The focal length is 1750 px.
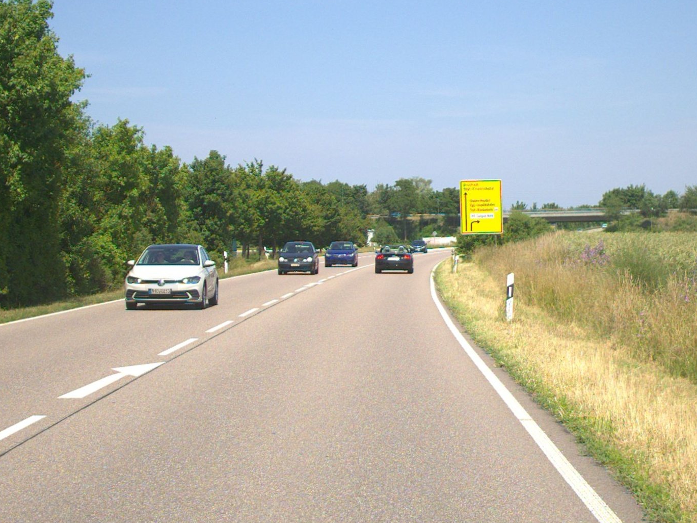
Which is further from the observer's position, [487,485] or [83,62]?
[83,62]

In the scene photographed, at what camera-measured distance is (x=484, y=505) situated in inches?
395

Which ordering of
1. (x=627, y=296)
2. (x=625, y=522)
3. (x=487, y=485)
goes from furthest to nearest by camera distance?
1. (x=627, y=296)
2. (x=487, y=485)
3. (x=625, y=522)

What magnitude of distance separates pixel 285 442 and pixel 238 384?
5.29 meters

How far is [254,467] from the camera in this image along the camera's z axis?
11.7 m

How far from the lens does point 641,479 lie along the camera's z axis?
35.5ft

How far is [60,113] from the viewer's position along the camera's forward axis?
39.5 metres

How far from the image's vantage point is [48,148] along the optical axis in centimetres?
3898

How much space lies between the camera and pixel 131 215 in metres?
58.7

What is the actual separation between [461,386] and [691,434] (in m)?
5.36

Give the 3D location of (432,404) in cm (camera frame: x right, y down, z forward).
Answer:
(79, 133, 1630)

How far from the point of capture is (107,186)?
174 ft

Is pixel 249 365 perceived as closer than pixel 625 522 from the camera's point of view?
No

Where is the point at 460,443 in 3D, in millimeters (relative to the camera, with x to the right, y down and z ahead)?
(841, 1362, 13136)

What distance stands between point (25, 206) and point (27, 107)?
2244 mm

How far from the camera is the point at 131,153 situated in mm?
59284

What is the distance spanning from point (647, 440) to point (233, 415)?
13.0 feet

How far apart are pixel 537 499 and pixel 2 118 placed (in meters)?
28.8

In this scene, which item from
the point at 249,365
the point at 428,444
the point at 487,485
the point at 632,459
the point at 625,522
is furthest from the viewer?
the point at 249,365

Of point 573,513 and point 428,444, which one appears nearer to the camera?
point 573,513

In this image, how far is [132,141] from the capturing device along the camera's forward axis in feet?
196

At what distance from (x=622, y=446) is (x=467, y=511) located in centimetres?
293

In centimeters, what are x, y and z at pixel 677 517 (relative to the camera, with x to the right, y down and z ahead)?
(178, 137, 940)
